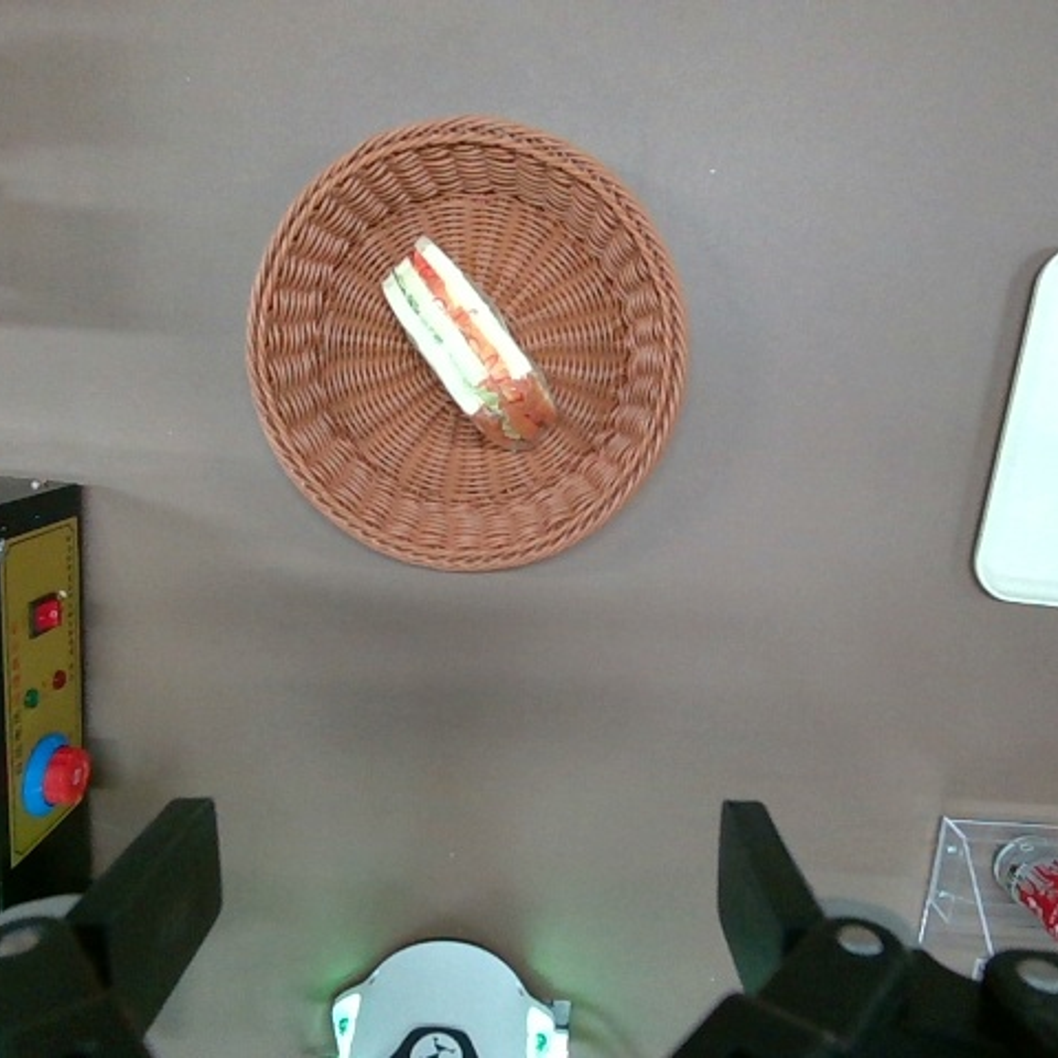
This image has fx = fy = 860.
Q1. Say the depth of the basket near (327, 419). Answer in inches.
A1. 24.1

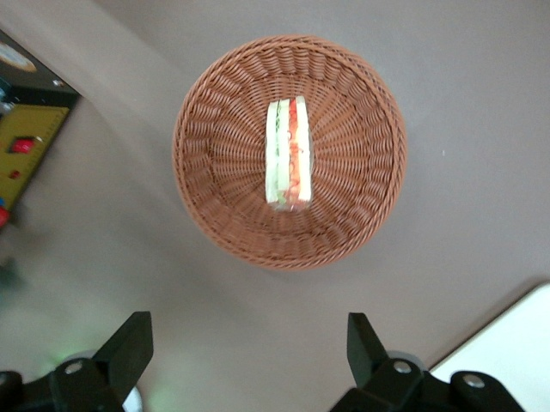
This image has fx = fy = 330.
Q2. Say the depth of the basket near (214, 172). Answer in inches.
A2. 18.6

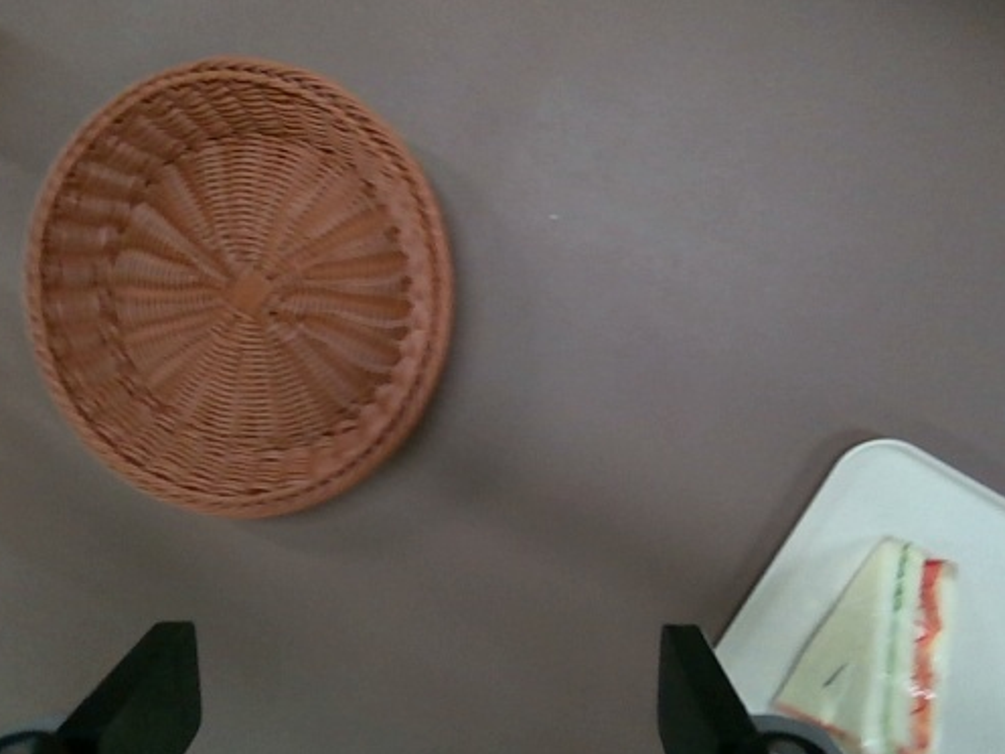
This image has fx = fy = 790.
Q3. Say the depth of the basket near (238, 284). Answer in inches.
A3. 21.5

